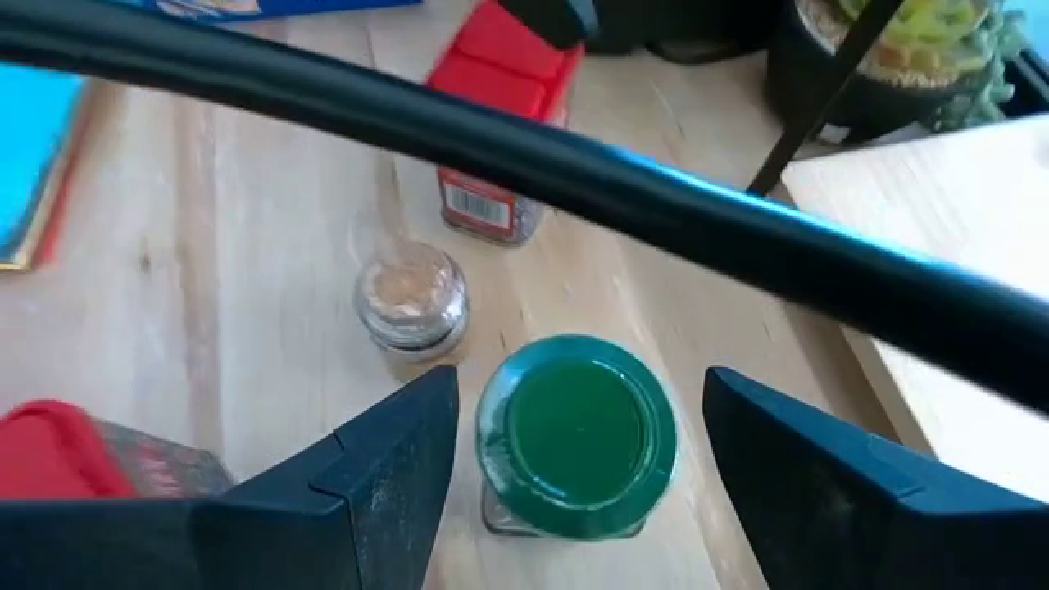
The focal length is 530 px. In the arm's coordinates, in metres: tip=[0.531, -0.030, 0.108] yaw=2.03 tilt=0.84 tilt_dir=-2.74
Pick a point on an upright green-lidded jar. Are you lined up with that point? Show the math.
Upright green-lidded jar: at (574, 433)
Going straight down, the gripper lands at: (575, 401)
Offset right in the picture ≈ 0.000 m
Offset up in the picture ≈ -0.008 m
Picture right, in the arm's axes = (cos(yaw), sin(yaw)) = (cos(2.03), sin(2.03)) = (-0.443, 0.896)
Picture up, in the arm's axes = (-sin(yaw), cos(yaw)) = (-0.896, -0.443)
Move = offset right * picture right + offset up * picture up = 0.000 * (-0.443, 0.896) + (-0.008) * (-0.896, -0.443) = (0.007, 0.004) m
New position = tip + move = (0.531, -0.030) + (0.007, 0.004) = (0.538, -0.026) m
Distance to move = sqrt(0.007^2 + 0.004^2) = 0.008 m
Lined up (within 0.02 m)? 0.008 < 0.02, so yes
